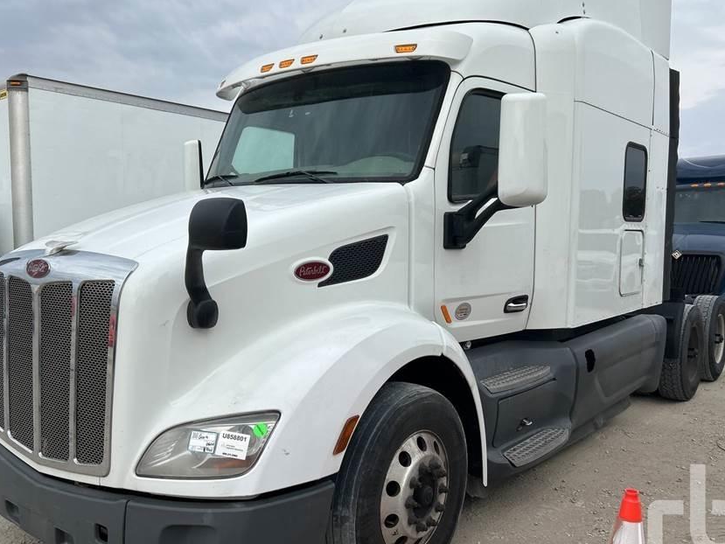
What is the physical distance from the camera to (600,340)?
16.4ft

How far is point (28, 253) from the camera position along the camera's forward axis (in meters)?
3.14

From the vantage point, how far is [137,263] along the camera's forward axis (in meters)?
2.66

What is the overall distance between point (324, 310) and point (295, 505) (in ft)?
2.87

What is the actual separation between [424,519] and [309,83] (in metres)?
2.54

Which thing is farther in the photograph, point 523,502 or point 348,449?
point 523,502

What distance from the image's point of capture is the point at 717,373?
25.4 ft

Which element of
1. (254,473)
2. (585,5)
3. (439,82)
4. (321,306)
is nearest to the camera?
(254,473)

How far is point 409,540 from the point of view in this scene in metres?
3.12

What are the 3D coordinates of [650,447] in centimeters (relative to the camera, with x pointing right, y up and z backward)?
(229, -140, -542)

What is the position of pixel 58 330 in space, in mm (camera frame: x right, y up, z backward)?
(-1264, -241, -2766)

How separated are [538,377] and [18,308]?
9.74 feet

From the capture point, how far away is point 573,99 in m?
4.49

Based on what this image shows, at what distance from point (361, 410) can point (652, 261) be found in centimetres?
408

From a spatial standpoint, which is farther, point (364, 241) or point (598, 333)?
point (598, 333)

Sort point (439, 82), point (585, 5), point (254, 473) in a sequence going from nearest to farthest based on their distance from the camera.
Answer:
point (254, 473) → point (439, 82) → point (585, 5)

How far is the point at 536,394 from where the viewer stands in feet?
13.5

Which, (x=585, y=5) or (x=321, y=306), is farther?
(x=585, y=5)

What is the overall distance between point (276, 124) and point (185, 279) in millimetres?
1799

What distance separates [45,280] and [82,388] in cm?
50

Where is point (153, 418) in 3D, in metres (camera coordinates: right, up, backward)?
(-0.81, -0.57, -2.59)

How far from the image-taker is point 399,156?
11.9ft

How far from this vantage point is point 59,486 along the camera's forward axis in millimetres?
2724
